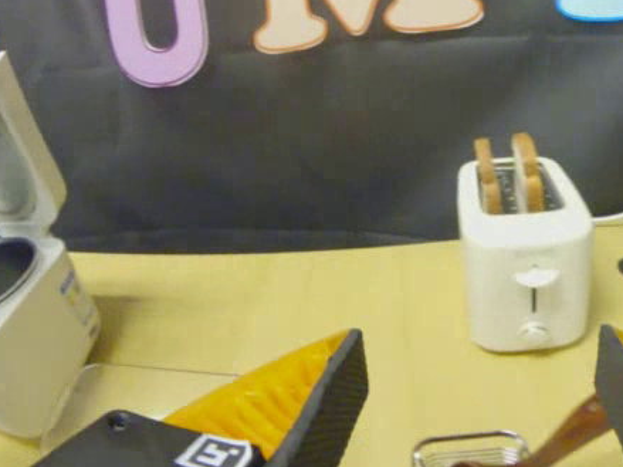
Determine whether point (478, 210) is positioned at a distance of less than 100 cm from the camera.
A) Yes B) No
A)
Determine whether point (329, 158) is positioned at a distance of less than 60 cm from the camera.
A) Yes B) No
B)
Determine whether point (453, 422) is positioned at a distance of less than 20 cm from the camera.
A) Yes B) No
B)
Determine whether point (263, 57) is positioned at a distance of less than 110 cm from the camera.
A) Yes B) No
A)
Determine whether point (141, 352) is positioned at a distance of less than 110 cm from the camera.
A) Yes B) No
A)
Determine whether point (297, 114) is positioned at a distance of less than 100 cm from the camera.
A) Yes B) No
A)
